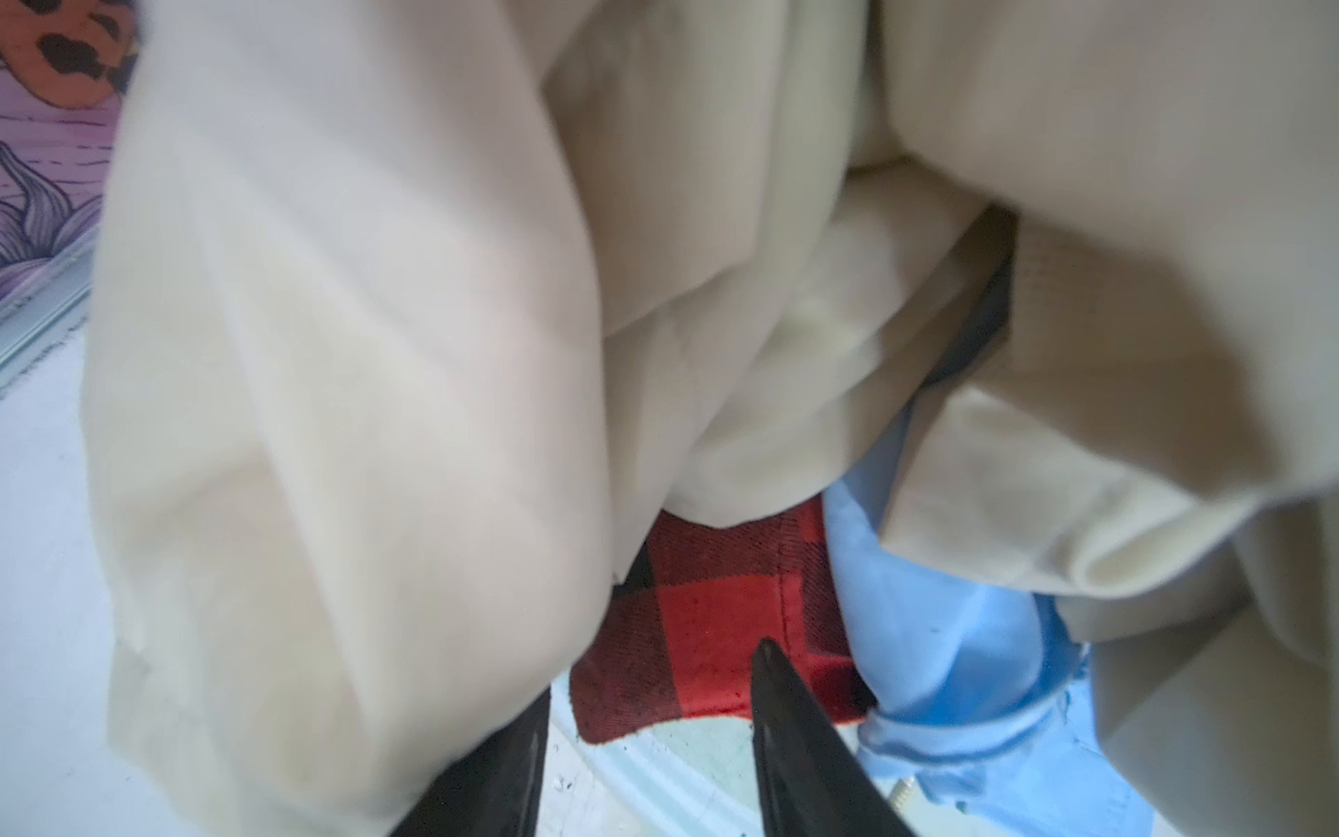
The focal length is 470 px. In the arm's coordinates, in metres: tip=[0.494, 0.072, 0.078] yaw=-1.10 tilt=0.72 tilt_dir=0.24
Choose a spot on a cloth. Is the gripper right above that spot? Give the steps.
Cloth: pixel (718, 588)
Going straight down, the gripper lands at: (634, 651)
Gap right in the image ≈ 0.019 m
Gap up in the image ≈ 0.014 m
Image right, in the arm's axes = (cos(yaw), sin(yaw)) = (cos(-1.10), sin(-1.10)) = (0.454, -0.891)
Image up, in the arm's axes = (-sin(yaw), cos(yaw)) = (0.891, 0.454)
Move = gap right × image right + gap up × image up = 0.019 × (0.454, -0.891) + 0.014 × (0.891, 0.454) = (0.021, -0.011) m
New position = tip + move = (0.494, 0.072) + (0.021, -0.011) = (0.515, 0.061) m
Distance to move = √(0.021² + (-0.011)²) = 0.024 m
Lined up (within 0.02 m)? 0.024 ≥ 0.02, so no
